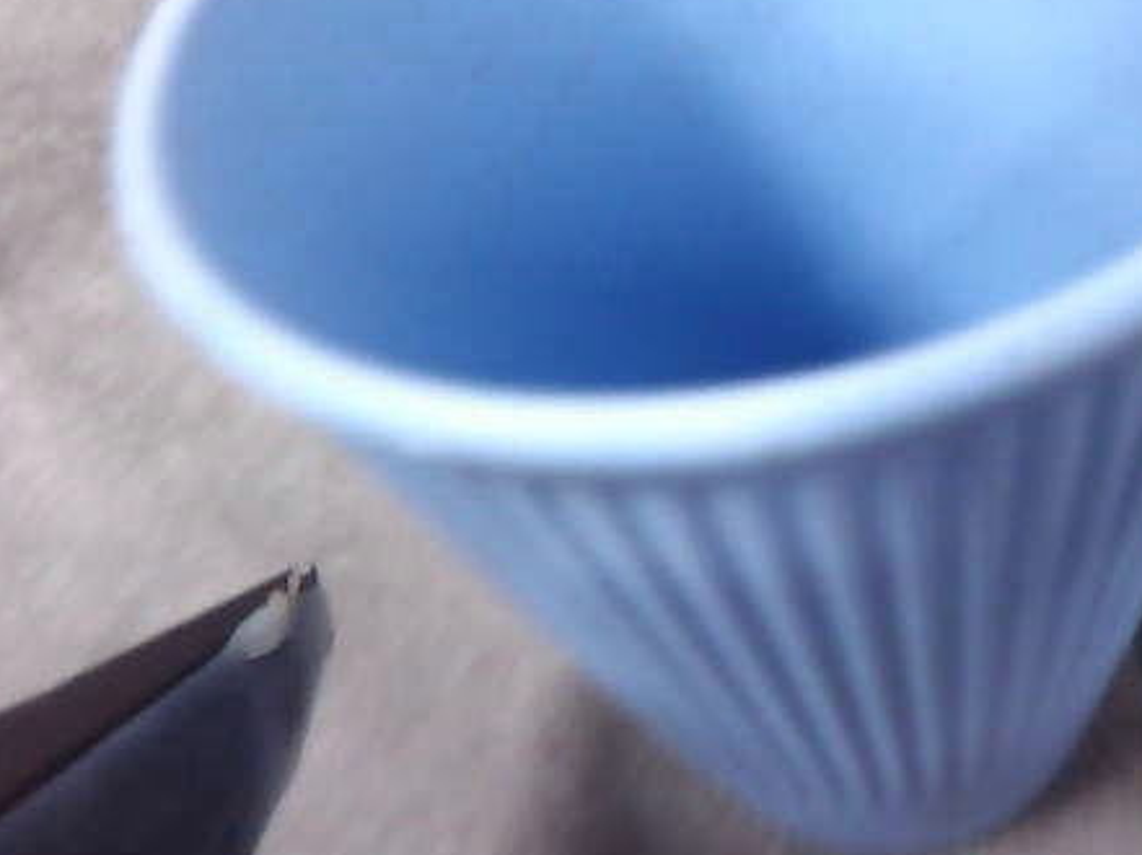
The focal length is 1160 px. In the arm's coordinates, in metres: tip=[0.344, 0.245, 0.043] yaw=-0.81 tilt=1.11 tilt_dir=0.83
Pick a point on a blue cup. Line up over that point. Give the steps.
Blue cup: pixel (767, 174)
Spot straight below the gripper: (766, 714)
Offset right in the image ≈ 0.007 m
Offset up in the image ≈ 0.033 m
Image right, in the arm's axes = (cos(yaw), sin(yaw)) = (cos(-0.81), sin(-0.81)) = (0.689, -0.724)
Image up, in the arm's axes = (-sin(yaw), cos(yaw)) = (0.724, 0.689)
Move = offset right × image right + offset up × image up = 0.007 × (0.689, -0.724) + 0.033 × (0.724, 0.689) = (0.029, 0.018) m
Target = tip + move = (0.344, 0.245) + (0.029, 0.018) = (0.373, 0.263) m
Length of the move = √(0.029² + 0.018²) = 0.034 m
Lined up already (within 0.02 m)? 0.034 ≥ 0.02, so no
